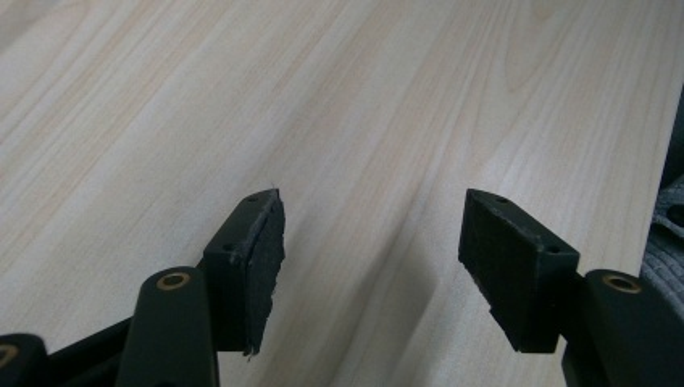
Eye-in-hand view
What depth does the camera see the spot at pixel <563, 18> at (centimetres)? 16.2 centimetres
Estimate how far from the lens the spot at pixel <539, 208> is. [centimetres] 13.4 centimetres
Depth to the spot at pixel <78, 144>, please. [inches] 4.9 inches
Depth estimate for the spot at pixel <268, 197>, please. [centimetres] 9.0 centimetres
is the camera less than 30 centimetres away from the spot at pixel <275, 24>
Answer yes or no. yes
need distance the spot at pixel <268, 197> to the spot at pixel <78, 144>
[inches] 3.4 inches
